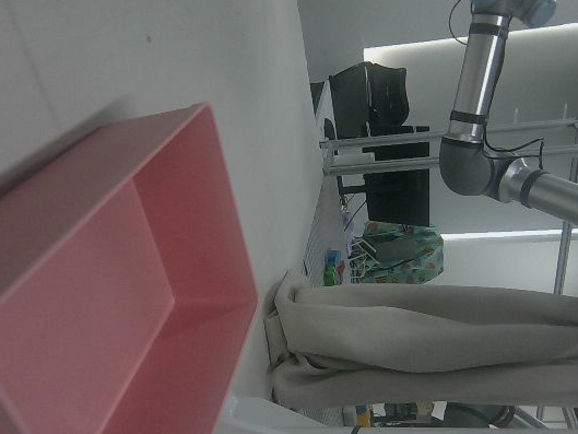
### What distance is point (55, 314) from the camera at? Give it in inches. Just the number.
15.8

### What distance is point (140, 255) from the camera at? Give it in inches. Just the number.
20.7

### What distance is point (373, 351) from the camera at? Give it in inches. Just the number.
32.7

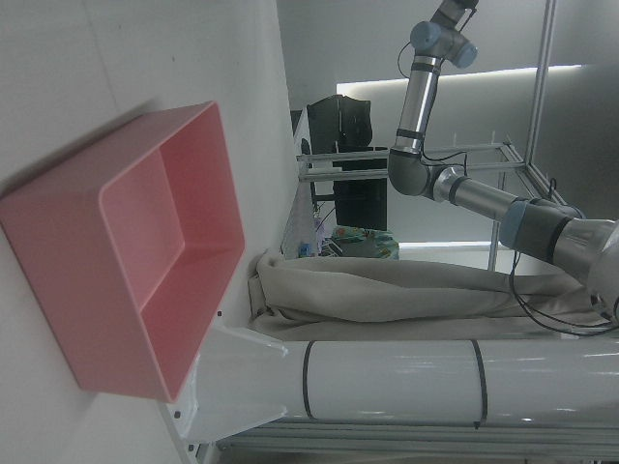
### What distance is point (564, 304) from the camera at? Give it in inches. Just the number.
36.8

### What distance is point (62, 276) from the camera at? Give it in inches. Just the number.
15.0

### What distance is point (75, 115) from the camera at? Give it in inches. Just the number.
18.6

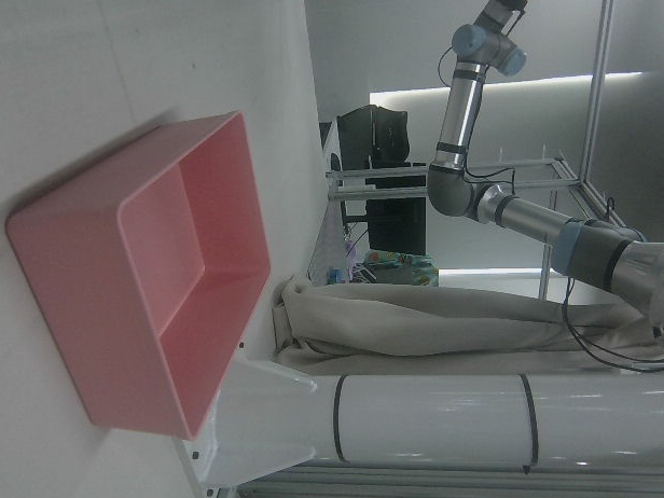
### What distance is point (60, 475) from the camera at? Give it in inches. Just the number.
16.4

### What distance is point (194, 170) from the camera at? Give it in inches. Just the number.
26.0

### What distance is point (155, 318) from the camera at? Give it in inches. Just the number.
23.2

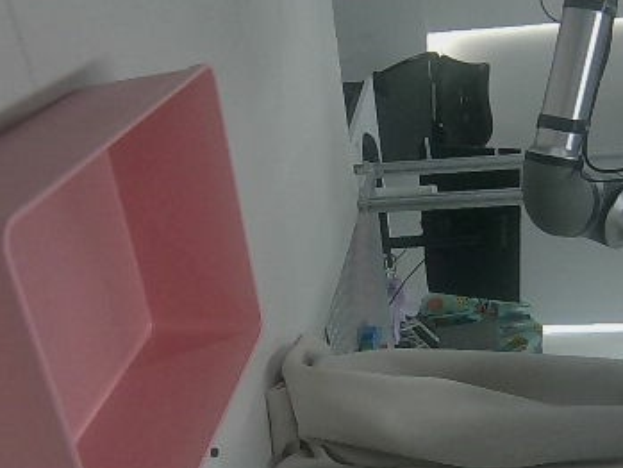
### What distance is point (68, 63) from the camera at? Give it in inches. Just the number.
24.9

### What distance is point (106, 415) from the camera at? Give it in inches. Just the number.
24.9

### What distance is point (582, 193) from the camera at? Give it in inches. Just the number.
46.8

